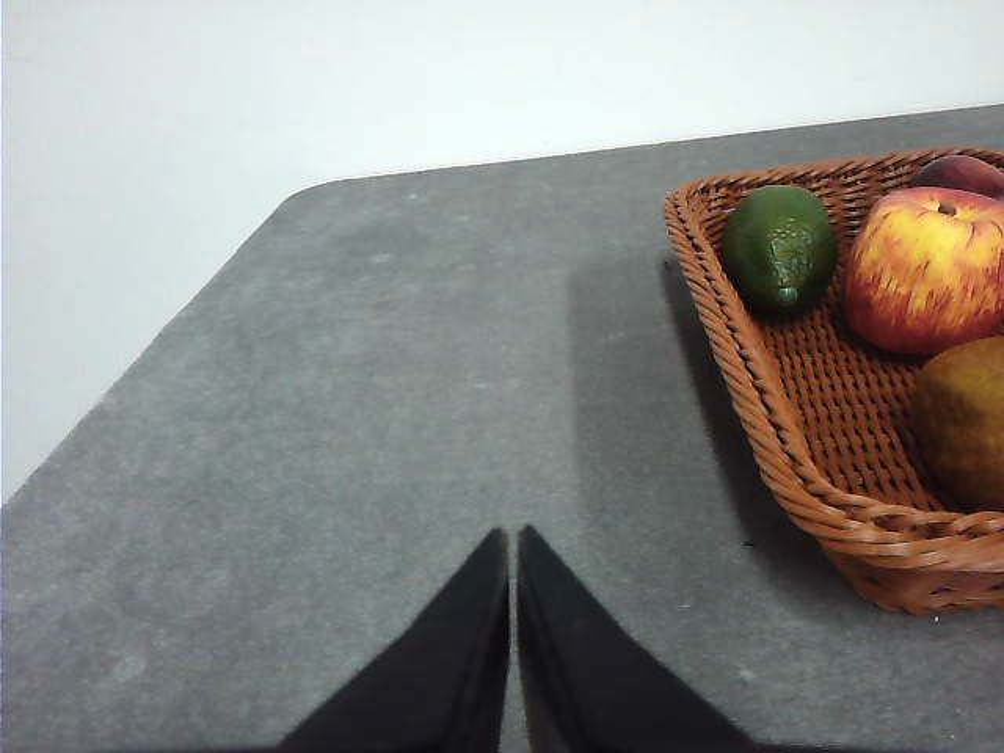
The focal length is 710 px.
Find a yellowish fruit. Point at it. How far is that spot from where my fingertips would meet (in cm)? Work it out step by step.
Where the fingertips would meet: pixel (519, 548), depth ≈ 12.3 cm
Yellowish fruit: pixel (967, 414), depth ≈ 24.3 cm
Ahead = object depth - fingertip depth = 24.3 - 12.3 = 12.0 cm
Right of the fingertips ≈ 15.3 cm
Down from the fingertips ≈ -1.7 cm
Total distance = sqrt(ahead^2 + right^2 + down^2) = sqrt(12.0^2 + 15.3^2 + (-1.7)^2) = 19.5 cm
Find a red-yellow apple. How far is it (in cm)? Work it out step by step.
Pixel: (931, 269)
Edges: (922, 185), (922, 355)
Apparent size = 355 - 185 = 170 px
Physical size ≈ 7.6 cm
Depth = focal length * physical size / apparent size = 710 * 7.6 / 170 = 31.7 cm
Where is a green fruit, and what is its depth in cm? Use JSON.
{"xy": [777, 242], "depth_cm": 35.0}
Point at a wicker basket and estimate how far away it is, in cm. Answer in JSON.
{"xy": [783, 425], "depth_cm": 23.0}
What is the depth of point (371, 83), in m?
0.68
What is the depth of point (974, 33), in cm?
63.8
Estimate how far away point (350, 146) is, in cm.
70.9
